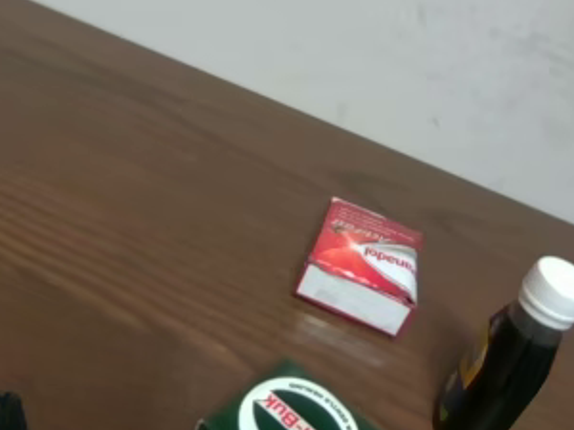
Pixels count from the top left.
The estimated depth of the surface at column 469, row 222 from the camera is 0.535m.
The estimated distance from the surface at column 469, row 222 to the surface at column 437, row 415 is 0.240m.
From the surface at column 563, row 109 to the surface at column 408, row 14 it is 0.163m.
